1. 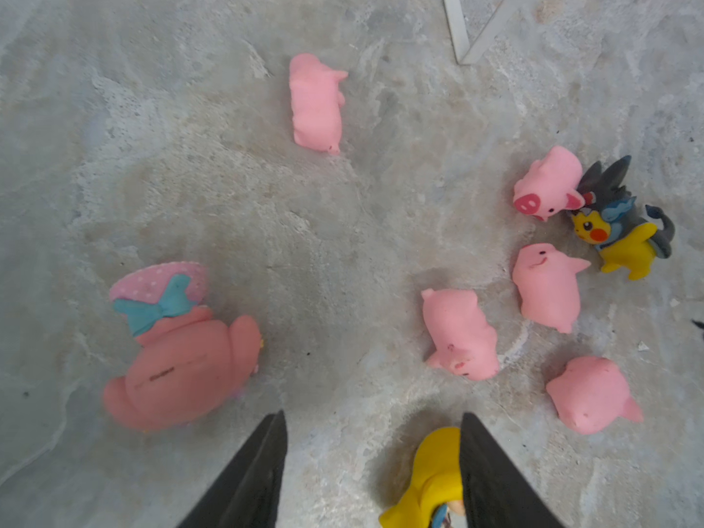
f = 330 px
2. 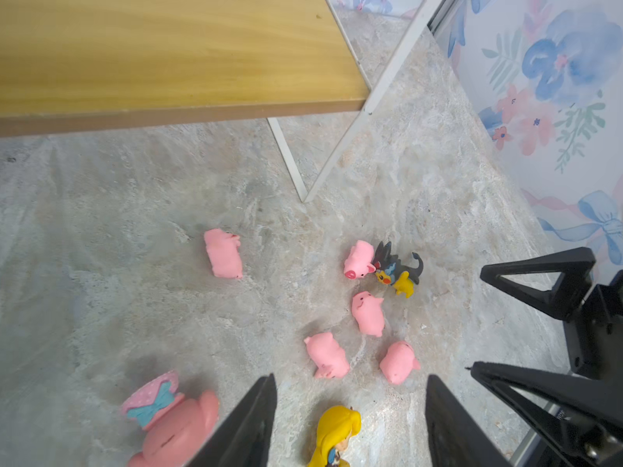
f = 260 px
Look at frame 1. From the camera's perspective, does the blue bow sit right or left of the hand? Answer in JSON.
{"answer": "left"}
